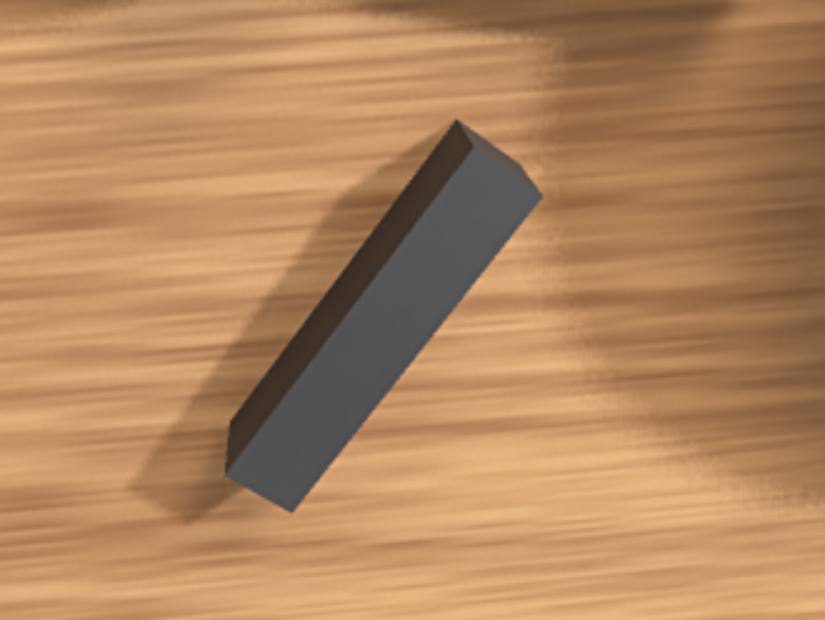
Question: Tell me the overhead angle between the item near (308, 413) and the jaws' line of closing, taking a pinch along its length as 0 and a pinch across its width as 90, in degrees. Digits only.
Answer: 54

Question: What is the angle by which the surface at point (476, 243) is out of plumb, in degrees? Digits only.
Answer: 90

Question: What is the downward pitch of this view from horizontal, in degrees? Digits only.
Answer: 66

